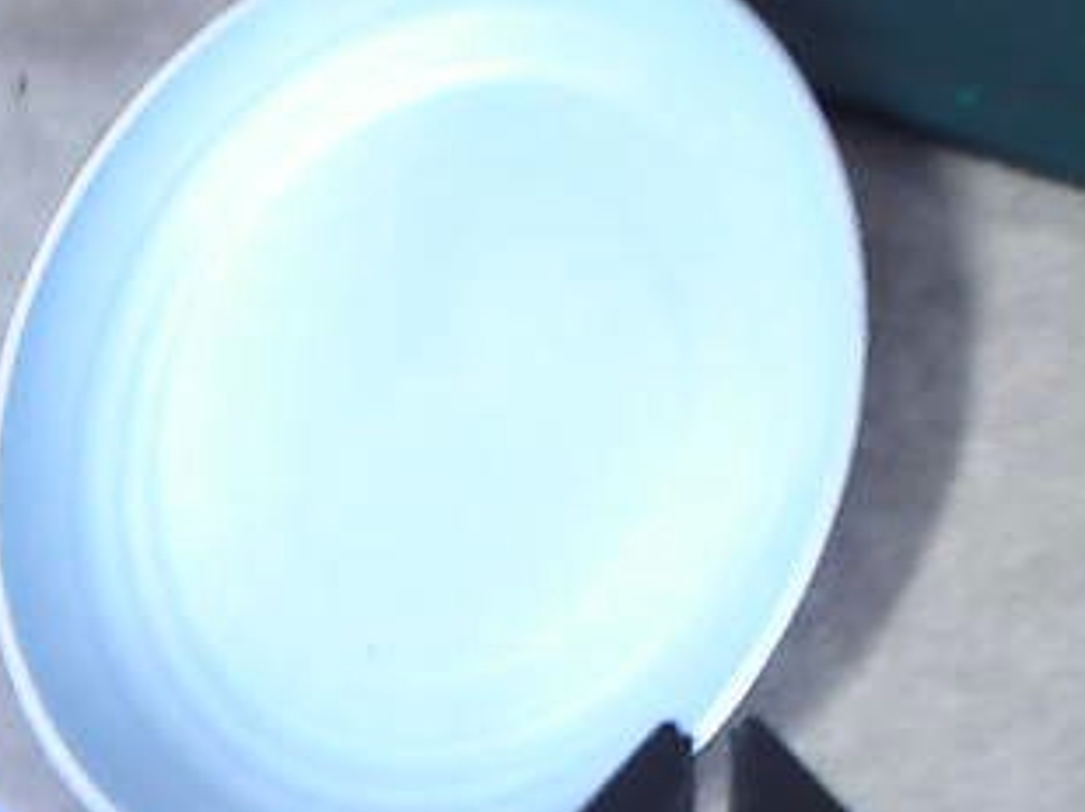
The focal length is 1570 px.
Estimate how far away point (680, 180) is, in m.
0.318
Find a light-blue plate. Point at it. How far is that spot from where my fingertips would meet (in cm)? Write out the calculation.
Where the fingertips would meet: pixel (716, 766), depth ~ 12.3 cm
Light-blue plate: pixel (432, 393), depth ~ 33.1 cm
Forward = object depth - fingertip depth = 33.1 - 12.3 = 20.8 cm
Right of the fingertips ~ -5.8 cm
Down from the fingertips ~ -2.8 cm
Straight-line distance = sqrt(forward**2 + right**2 + down**2) = sqrt(20.8**2 + (-5.8)**2 + (-2.8)**2) = 21.8 cm
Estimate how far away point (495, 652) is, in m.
0.307
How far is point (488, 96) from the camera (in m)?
0.344
